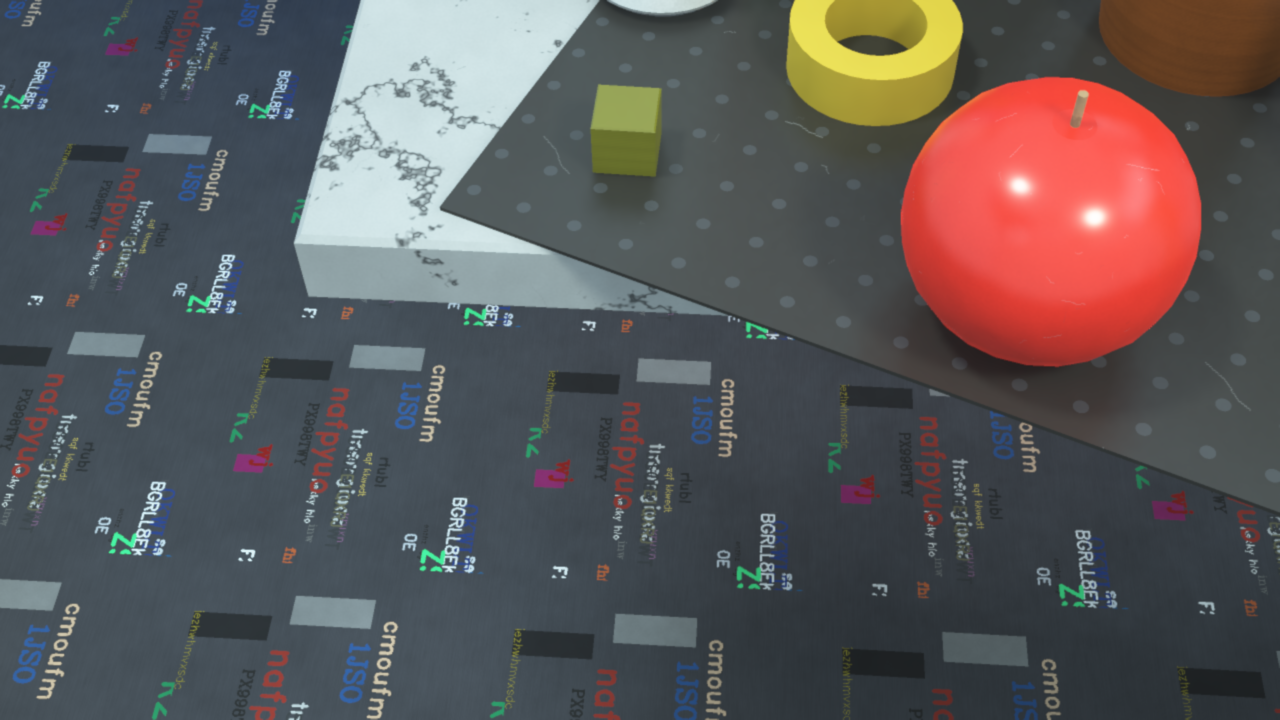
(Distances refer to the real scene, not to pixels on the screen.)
A straight line from pixel column 287, row 12 to pixel column 1155, row 142 would be 129.7 cm long.
Straight-line distance, the block at pixel column 626, row 130 to pixel column 865, row 623: 74.0 cm.
Pixel column 539, row 69 and pixel column 704, row 509 differ in depth, and the closer of them is pixel column 539, row 69.
Looking at pixel column 1270, row 64 and pixel column 865, row 623, what sits nearer the lens is pixel column 1270, row 64.
